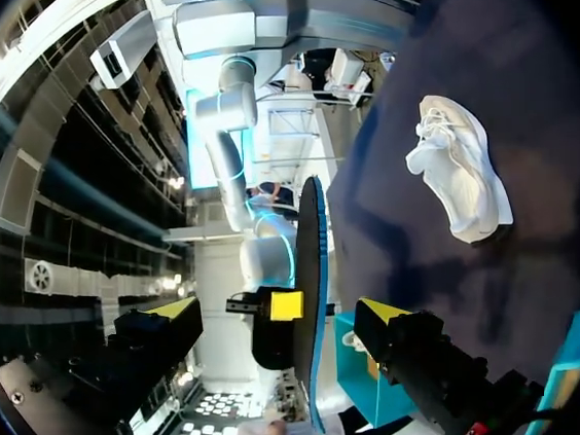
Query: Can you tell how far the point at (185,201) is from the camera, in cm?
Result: Around 680.8 centimeters.
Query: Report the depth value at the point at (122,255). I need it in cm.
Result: Roughly 403.6 centimeters from the viewpoint.
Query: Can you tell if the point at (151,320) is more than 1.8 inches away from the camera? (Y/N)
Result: Y
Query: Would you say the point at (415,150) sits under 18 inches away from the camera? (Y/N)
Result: Y
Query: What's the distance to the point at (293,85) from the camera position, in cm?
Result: Maybe 275.0 centimeters.
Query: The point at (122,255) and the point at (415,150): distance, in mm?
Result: ~5715 millimeters
